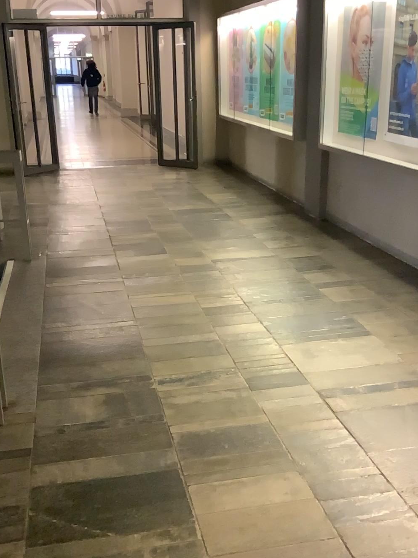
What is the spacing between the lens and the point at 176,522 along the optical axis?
2.33m

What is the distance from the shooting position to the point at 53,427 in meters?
2.98

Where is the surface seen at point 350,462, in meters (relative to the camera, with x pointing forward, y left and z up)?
(2.66, -0.56, -0.73)

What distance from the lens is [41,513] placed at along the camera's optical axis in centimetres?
238

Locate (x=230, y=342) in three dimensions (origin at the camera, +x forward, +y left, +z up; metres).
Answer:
(3.88, -0.13, -0.37)

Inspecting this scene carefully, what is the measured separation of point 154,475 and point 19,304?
2.31 metres

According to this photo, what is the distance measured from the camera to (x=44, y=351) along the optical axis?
3789 mm

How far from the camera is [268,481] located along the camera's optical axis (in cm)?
255

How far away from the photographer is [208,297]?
4596mm

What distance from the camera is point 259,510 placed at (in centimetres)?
239

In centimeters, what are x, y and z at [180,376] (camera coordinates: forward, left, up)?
(346, 15, -51)

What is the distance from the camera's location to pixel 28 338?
13.0 ft

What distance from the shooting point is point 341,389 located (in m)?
3.28
